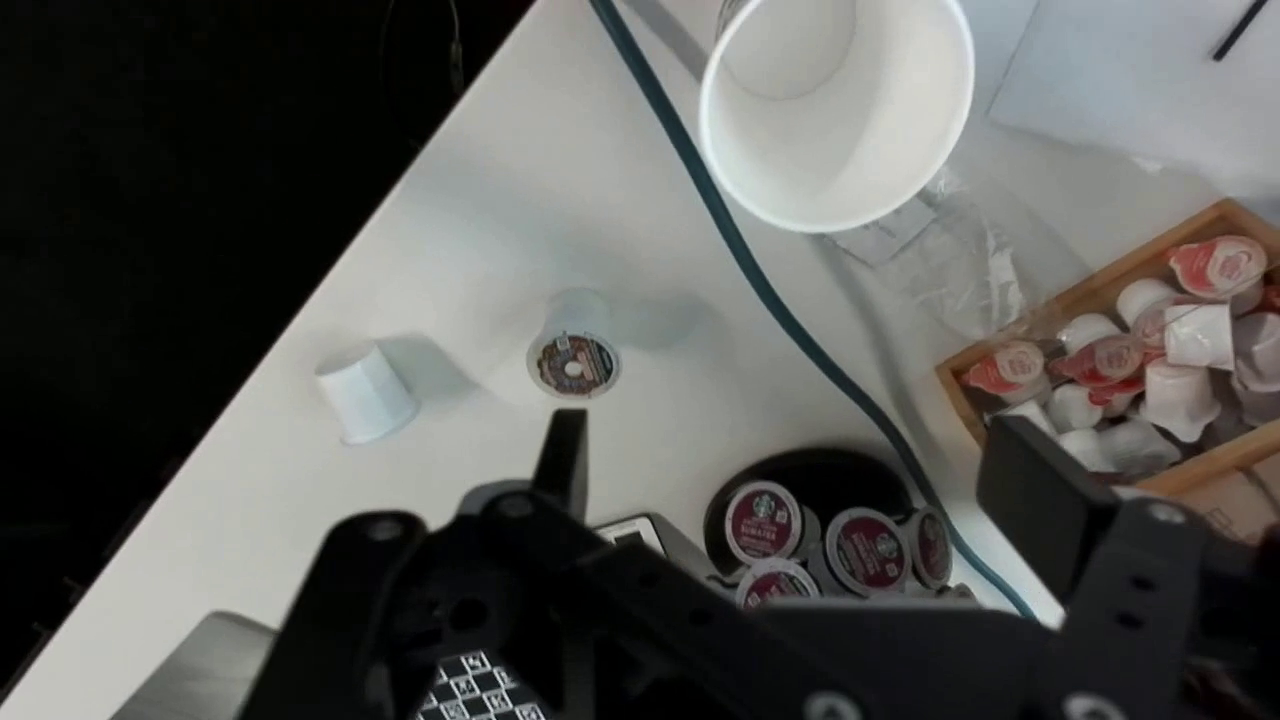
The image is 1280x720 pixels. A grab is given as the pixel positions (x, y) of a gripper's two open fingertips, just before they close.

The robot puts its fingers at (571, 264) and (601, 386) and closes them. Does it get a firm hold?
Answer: Yes

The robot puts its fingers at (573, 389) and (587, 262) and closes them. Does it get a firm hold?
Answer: Yes

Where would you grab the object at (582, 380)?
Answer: [[515, 319], [642, 338]]

